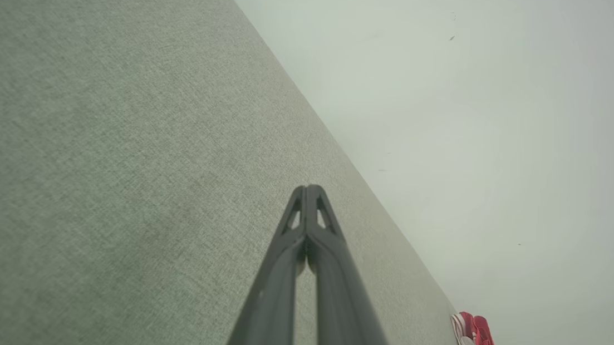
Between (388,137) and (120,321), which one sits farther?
(388,137)

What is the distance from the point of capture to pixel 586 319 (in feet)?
2.639

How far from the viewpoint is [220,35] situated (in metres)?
0.311

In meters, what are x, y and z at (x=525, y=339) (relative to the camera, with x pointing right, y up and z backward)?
(0.776, -0.592, -0.888)

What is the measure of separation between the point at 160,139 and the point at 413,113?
536 mm

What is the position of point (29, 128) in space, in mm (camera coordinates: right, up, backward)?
(-130, 21, -120)

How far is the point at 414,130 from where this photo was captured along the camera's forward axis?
60.3cm

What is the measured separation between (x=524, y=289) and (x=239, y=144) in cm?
98.1

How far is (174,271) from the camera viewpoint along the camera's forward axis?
0.469ft

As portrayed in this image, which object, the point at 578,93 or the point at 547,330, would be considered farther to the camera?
the point at 547,330

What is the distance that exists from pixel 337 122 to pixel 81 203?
54.5cm

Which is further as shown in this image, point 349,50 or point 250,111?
point 349,50

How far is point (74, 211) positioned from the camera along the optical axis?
12.0 cm

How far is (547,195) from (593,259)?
0.948 ft

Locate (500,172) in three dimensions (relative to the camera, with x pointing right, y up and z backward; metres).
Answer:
(0.450, 0.001, -0.618)

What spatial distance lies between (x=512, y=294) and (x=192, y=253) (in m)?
1.009

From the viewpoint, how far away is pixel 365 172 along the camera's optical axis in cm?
67.1

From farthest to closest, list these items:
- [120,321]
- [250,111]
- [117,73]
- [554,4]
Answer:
[554,4]
[250,111]
[117,73]
[120,321]

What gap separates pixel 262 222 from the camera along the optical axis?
20.9 centimetres

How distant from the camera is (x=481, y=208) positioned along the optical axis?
2.208 feet

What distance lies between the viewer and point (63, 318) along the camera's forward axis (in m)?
0.101

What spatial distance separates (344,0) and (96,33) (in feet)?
1.482

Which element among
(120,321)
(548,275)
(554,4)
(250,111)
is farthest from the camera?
(548,275)
